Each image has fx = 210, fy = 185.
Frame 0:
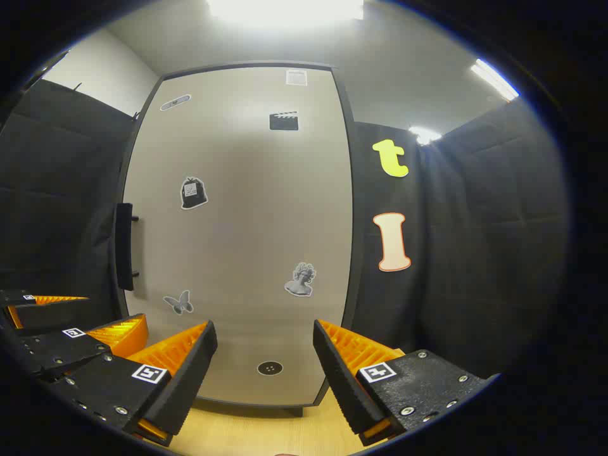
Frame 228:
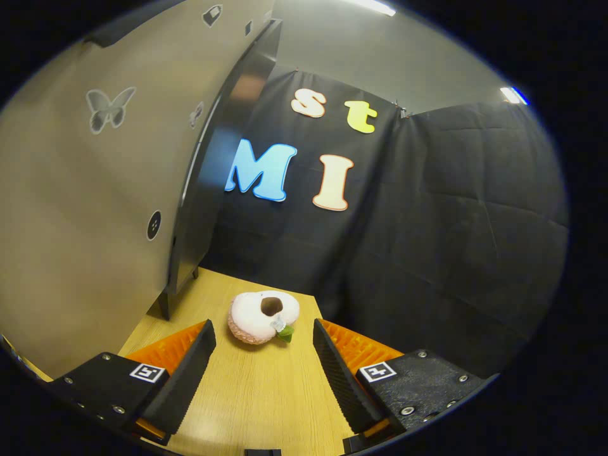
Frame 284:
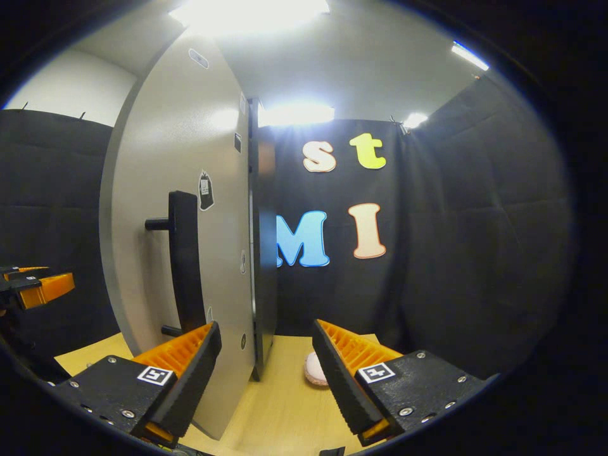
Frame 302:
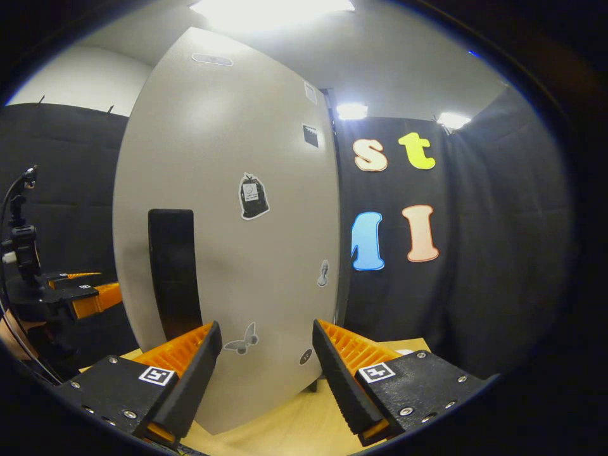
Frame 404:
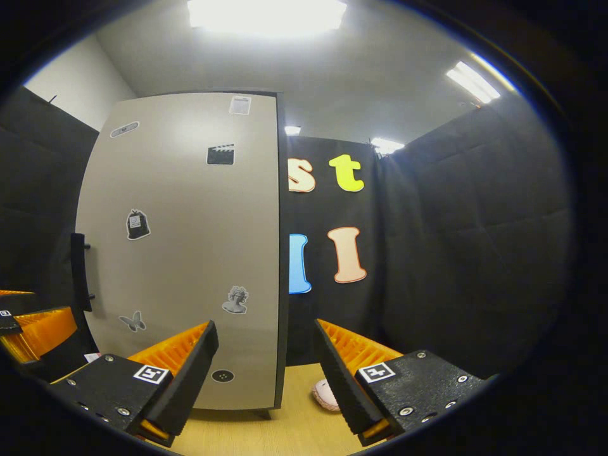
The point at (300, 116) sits 1.10 m from the camera.
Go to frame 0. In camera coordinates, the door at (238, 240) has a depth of 0.26 m.
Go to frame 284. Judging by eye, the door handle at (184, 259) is 0.13 m from the camera.
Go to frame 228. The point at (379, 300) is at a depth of 0.76 m.
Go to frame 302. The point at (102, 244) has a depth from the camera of 0.68 m.
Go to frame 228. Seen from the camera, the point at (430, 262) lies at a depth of 0.65 m.
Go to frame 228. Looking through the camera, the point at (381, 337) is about 0.66 m away.
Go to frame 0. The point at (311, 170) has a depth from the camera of 0.28 m.
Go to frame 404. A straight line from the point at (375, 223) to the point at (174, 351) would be 1.10 m long.
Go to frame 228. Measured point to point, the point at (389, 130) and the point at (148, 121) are 1.24 m apart.
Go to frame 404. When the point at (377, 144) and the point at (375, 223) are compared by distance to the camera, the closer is the point at (375, 223).
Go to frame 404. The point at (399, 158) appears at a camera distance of 1.06 m.
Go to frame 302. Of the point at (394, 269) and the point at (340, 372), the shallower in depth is the point at (340, 372).
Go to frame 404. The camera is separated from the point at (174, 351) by 0.08 m.
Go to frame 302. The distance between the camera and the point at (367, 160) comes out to 1.01 m.
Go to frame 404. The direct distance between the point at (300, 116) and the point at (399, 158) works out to 0.66 m.
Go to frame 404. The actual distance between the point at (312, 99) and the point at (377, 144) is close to 0.63 m.
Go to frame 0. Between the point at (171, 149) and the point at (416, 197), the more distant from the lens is the point at (416, 197).
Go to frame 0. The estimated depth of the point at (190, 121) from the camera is 0.26 m.
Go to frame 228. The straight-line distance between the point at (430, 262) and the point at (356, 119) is 0.88 m.
